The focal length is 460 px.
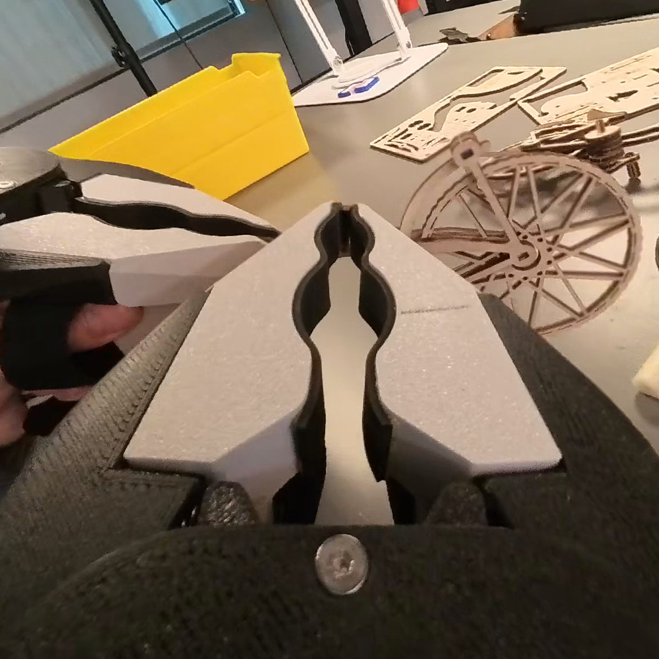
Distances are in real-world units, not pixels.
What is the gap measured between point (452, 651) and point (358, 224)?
0.295 ft

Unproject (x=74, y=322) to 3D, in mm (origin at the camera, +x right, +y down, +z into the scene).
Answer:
(-79, -5, 147)

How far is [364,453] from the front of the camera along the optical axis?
0.19 meters

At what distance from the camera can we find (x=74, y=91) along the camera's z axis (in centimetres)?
232.1

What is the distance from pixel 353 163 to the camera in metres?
0.40

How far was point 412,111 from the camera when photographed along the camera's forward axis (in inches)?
17.19

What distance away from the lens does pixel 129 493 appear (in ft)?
0.22

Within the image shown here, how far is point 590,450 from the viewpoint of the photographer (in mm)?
69

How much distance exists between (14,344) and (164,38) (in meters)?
2.94

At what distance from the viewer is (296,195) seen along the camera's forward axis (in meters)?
0.40

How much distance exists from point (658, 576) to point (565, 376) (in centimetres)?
2.9

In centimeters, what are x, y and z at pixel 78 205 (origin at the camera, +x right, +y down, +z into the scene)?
(-8.9, -4.7, 16.0)

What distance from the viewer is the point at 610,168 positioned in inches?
8.90

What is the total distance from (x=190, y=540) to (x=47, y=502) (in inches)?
0.89

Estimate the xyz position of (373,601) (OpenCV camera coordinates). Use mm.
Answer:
(5, 27, 54)

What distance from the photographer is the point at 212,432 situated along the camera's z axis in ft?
0.24
